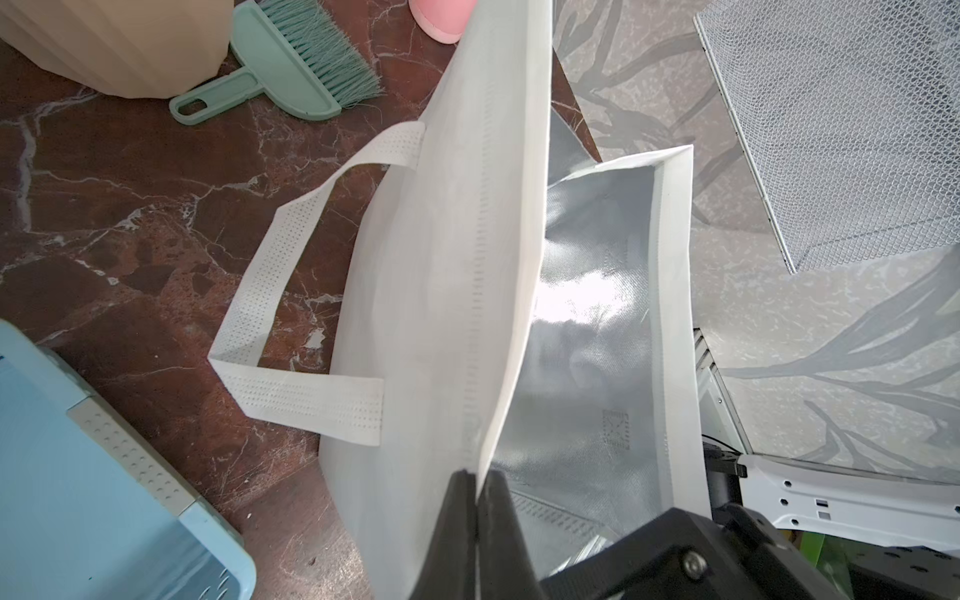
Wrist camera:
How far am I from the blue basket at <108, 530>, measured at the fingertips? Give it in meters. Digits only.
0.308
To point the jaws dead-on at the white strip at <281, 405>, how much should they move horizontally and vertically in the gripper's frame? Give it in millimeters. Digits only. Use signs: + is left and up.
+97, -31
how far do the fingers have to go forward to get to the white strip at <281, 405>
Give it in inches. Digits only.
2.5
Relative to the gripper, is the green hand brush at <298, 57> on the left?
yes
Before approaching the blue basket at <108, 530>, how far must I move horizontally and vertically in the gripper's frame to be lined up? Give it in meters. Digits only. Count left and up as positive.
+0.257, -0.151
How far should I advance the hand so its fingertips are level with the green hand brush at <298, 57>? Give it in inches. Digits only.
14.0
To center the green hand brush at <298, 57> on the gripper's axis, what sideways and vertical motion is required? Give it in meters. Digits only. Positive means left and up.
+0.188, +0.141
